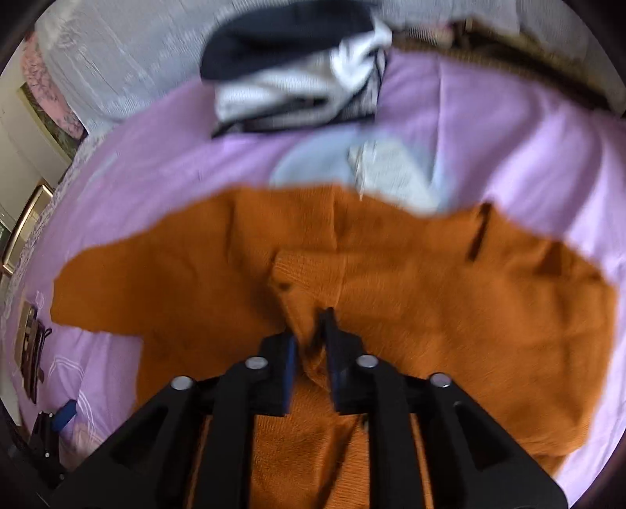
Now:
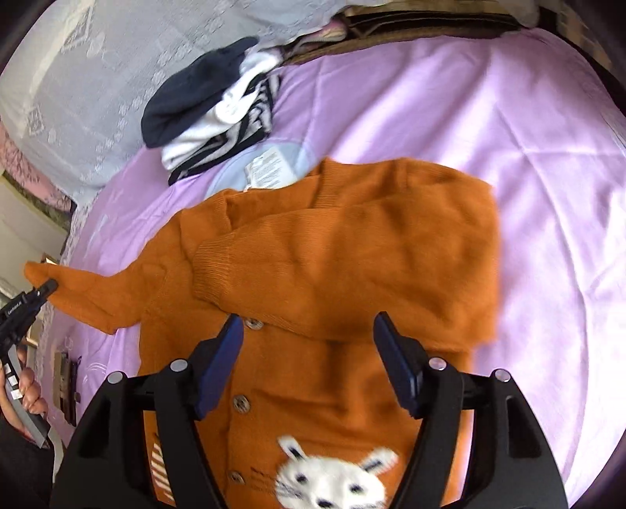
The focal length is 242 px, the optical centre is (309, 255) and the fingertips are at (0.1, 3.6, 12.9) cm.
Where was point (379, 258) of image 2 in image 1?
[540, 351]
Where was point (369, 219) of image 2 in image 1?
[536, 301]
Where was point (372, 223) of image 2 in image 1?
[539, 307]
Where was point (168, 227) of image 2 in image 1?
[211, 204]
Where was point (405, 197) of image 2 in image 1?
[571, 287]
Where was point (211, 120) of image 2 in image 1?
[316, 72]
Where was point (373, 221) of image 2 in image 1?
[540, 306]
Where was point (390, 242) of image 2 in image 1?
[553, 335]
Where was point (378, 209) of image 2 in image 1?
[546, 292]
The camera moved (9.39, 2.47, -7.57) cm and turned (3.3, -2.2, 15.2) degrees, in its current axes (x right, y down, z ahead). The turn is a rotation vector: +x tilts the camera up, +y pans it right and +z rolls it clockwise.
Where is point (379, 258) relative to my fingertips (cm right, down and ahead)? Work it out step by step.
In image 1: (540, 351)
Lens distortion: too large to triangulate
Depth by eye ≈ 14.0 cm
Right of the camera ≈ 4.2 cm
Down from the camera ≈ 0.1 cm
From the fingertips = (right, down, depth) − fingertips = (4.2, 0.1, 14.0) − (0.1, 3.6, 12.9) = (4.1, -3.5, 1.1) cm
Between the fingers? no
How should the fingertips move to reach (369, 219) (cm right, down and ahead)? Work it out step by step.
In image 1: (536, 301)
Lens distortion: too large to triangulate
Depth by eye ≈ 15.4 cm
Right of the camera = (x − centre x) × depth / focal length = (369 − 309) × 15.4 / 242 = 3.8 cm
Down from the camera = (y − centre y) × depth / focal length = (219 − 255) × 15.4 / 242 = -2.3 cm
From the fingertips = (right, down, depth) − fingertips = (3.8, -2.3, 15.4) − (0.1, 3.6, 12.9) = (3.7, -5.9, 2.5) cm
Between the fingers? no
